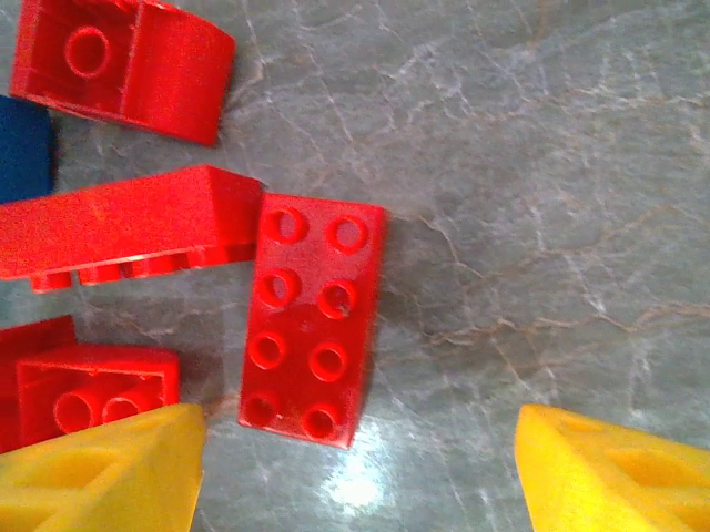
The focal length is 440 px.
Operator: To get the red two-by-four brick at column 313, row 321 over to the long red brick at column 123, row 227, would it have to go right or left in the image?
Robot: left
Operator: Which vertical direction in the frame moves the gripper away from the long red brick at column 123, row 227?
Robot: down
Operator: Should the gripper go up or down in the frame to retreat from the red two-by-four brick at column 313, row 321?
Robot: down
